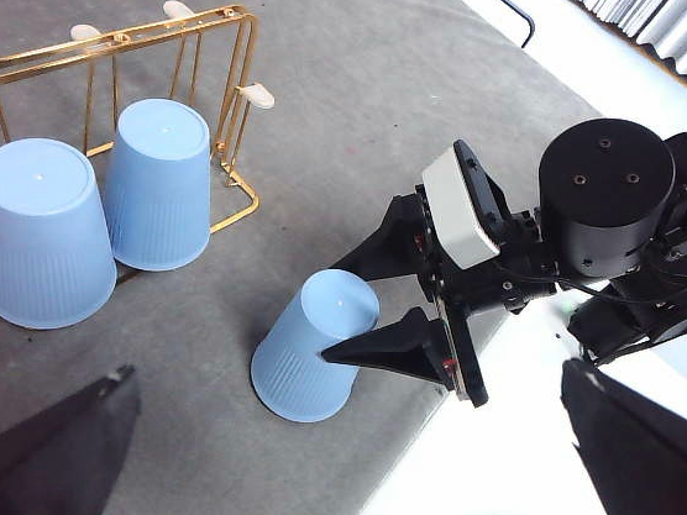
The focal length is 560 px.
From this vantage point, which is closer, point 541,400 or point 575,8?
point 541,400

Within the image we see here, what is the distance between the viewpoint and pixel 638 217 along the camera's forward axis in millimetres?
259

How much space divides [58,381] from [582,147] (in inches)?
14.63

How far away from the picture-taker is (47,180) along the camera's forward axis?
316 millimetres

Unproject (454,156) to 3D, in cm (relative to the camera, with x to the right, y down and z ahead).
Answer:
(6.4, -5.9, 32.2)

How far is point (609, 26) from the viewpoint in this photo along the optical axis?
3.390m

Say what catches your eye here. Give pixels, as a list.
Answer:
- gold wire cup holder (115,50)

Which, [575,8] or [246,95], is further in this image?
[575,8]

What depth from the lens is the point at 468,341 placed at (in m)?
0.328

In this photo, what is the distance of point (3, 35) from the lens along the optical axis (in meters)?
0.569

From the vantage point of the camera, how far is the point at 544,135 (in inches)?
32.20

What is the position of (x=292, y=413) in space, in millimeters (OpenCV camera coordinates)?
(-39, 120, 437)

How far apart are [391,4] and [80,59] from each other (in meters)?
0.652

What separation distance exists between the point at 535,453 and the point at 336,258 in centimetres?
25.4

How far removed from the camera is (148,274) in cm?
47.4

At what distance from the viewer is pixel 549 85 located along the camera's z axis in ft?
2.978

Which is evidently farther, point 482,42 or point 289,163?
point 482,42
